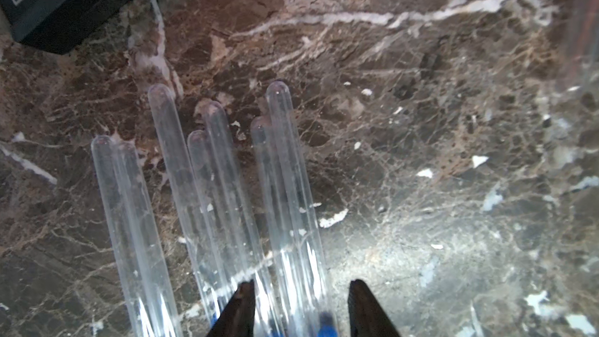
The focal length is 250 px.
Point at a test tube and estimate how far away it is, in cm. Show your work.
Position in the image: (143, 273)
Opposite edges: (116, 261), (162, 250)
Size in the image = sqrt((162 - 116)^2 + (261 - 250)^2) = 47 px
Real size ≈ 3.1 cm
Distance = focal length * real size / size in the image = 250 * 3.1 / 47 = 16.5 cm
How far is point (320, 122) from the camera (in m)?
0.147
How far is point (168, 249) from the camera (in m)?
0.167
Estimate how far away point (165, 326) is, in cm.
17.0
